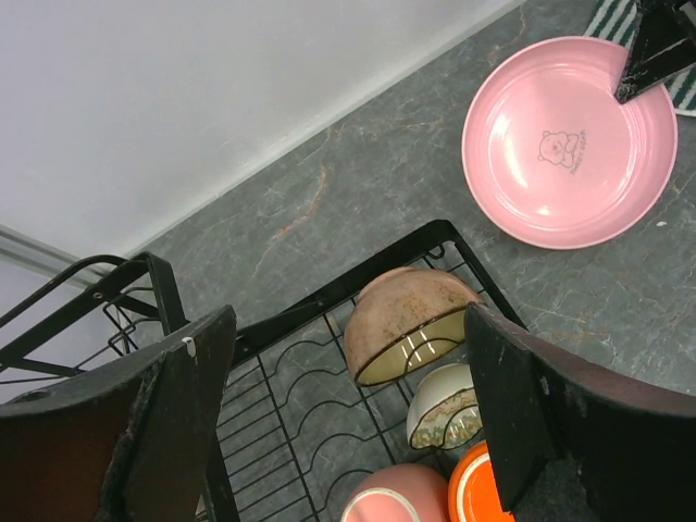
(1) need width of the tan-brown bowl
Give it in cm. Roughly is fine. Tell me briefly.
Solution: 11 cm wide.
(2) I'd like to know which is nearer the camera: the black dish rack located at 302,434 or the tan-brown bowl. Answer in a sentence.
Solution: The tan-brown bowl is closer.
